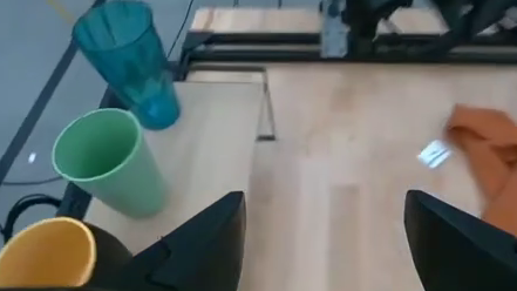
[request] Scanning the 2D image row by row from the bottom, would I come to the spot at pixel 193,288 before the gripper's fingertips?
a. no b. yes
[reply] b
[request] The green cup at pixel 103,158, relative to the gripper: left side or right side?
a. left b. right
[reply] a
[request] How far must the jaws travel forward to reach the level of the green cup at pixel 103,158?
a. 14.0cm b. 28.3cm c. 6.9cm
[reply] b
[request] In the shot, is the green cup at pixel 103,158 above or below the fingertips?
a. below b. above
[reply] b
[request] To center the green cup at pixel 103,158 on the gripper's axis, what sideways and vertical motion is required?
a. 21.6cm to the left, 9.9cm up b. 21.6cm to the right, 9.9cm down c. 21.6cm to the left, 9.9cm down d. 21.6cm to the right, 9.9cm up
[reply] c
